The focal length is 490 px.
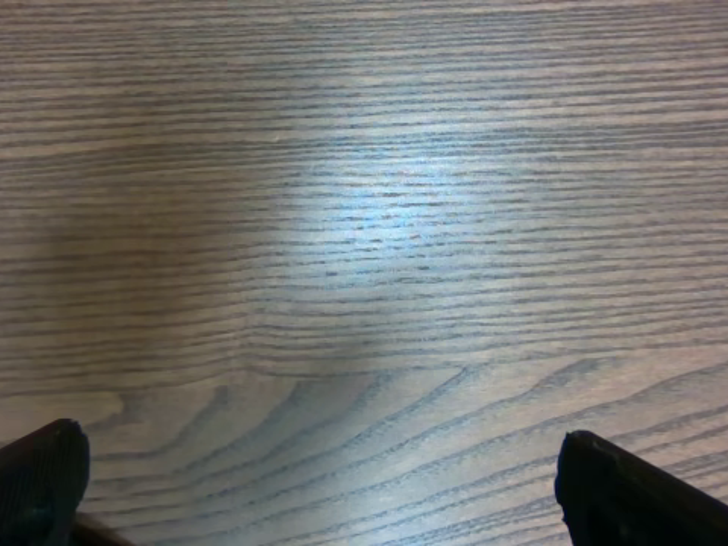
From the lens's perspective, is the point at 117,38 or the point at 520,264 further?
the point at 520,264

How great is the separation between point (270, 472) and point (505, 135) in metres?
0.158

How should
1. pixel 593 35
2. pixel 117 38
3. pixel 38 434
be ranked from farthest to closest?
1. pixel 593 35
2. pixel 117 38
3. pixel 38 434

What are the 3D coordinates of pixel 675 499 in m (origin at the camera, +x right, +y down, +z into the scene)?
(0.042, 0.031, 0.070)

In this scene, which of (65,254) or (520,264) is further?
(520,264)

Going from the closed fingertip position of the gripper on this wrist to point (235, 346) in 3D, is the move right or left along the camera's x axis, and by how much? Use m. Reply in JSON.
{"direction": "left", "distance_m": 0.040}

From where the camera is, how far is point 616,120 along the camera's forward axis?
0.196m

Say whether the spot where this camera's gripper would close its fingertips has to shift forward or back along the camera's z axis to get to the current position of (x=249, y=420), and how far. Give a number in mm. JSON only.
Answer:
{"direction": "forward", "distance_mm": 91}

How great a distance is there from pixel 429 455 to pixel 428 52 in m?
0.155

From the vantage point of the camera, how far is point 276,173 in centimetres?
17.8

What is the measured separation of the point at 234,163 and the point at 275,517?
0.138 metres

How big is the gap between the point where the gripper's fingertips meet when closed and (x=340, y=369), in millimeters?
95

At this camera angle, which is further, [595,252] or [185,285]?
[595,252]

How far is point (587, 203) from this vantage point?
19.8cm

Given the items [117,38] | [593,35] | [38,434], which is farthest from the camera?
[593,35]

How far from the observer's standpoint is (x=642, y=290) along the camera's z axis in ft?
0.673

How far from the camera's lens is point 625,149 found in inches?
7.79

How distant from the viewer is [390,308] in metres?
0.190

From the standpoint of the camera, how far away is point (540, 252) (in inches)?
7.75

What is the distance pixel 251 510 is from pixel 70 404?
0.080 meters

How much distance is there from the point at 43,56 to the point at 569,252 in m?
0.206

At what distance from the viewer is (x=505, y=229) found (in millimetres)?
194

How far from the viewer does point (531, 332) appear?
20.0 centimetres

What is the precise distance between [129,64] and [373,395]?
0.494 feet

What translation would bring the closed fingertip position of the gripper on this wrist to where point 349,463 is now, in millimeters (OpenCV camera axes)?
(2, 41, 99)

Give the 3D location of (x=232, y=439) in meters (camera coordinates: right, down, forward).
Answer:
(-0.051, 0.064, 0.186)

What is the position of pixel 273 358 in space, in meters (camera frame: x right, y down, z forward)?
(-0.034, 0.033, 0.185)
